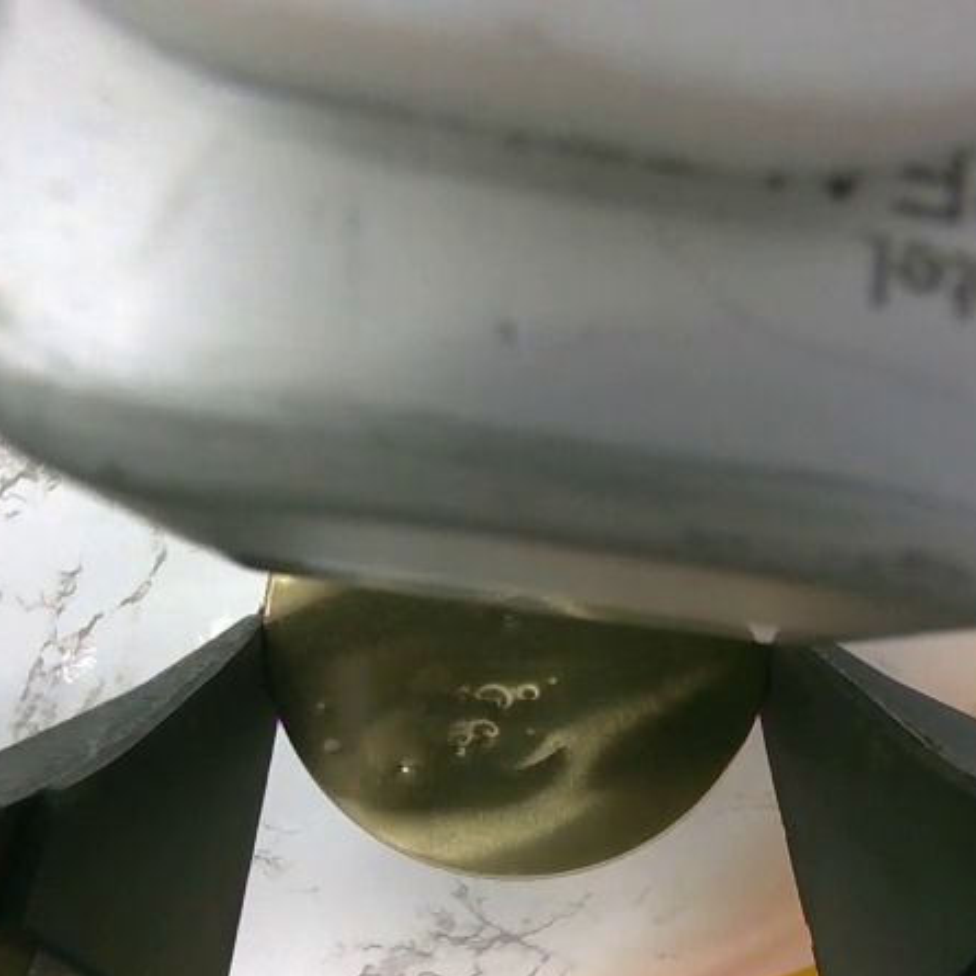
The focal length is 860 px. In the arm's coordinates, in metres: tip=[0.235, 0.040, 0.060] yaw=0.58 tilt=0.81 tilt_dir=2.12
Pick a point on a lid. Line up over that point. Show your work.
Lid: at (514, 757)
Where the gripper would land: (520, 647)
Error right in the picture ≈ -0.002 m
Error up in the picture ≈ -0.016 m
Picture right, in the arm's axes = (cos(yaw), sin(yaw)) = (cos(0.58), sin(0.58)) = (0.836, 0.548)
Picture up, in the arm's axes = (-sin(yaw), cos(yaw)) = (-0.548, 0.836)
Move = error right * picture right + error up * picture up = -0.002 * (0.836, 0.548) + (-0.016) * (-0.548, 0.836) = (0.007, -0.014) m
New position = tip + move = (0.235, 0.040) + (0.007, -0.014) = (0.242, 0.026) m
Distance to move = sqrt(0.007^2 + (-0.014)^2) = 0.016 m
Lined up already (within 0.02 m)? 0.016 < 0.02, so yes
